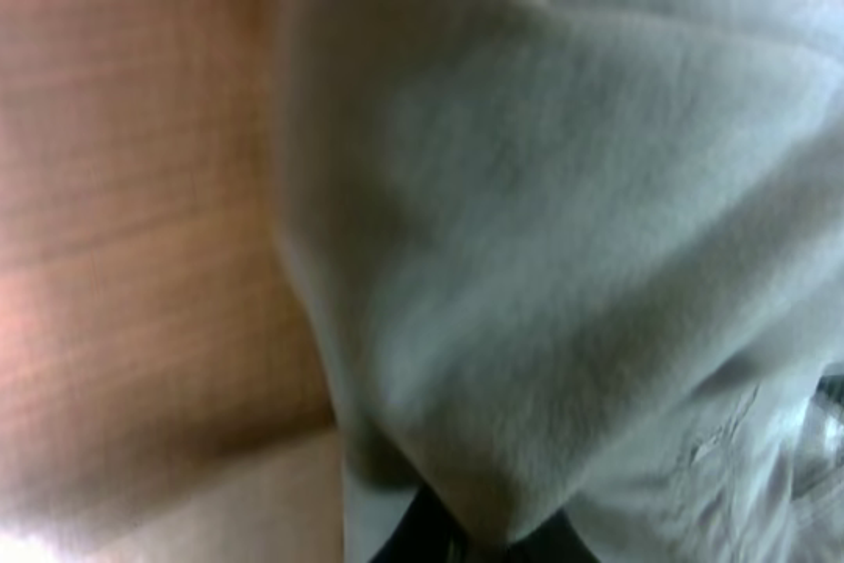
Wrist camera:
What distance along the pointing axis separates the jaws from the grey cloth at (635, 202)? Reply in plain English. Counting only the direction the gripper points, the grey cloth at (635, 202) is ahead of the jaw tips by 4.8cm.
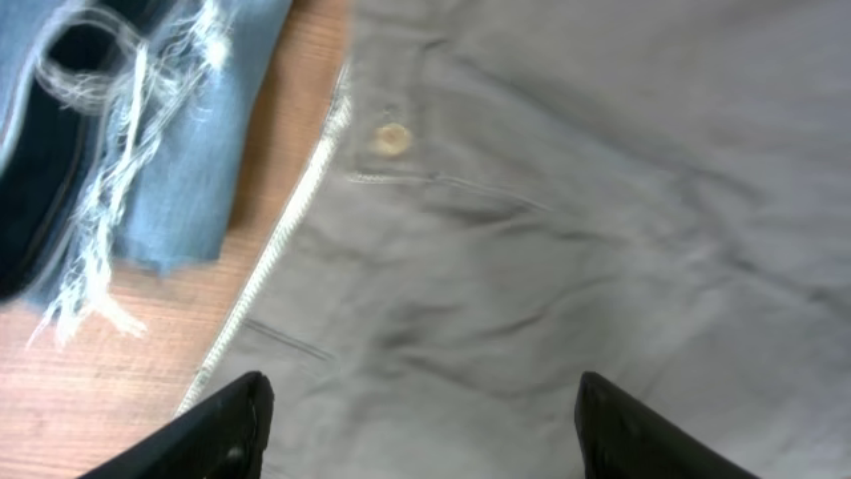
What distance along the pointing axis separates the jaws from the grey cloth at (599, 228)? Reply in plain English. Counting only the direction the gripper points, the grey cloth at (599, 228) is ahead of the jaw tips by 15.8cm.
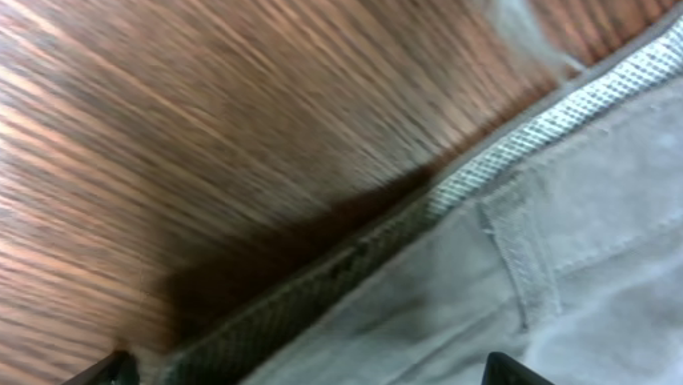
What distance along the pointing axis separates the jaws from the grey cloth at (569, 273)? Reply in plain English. Counting only the direction the gripper points, the grey cloth at (569, 273) is ahead of the jaw tips by 3.8cm.
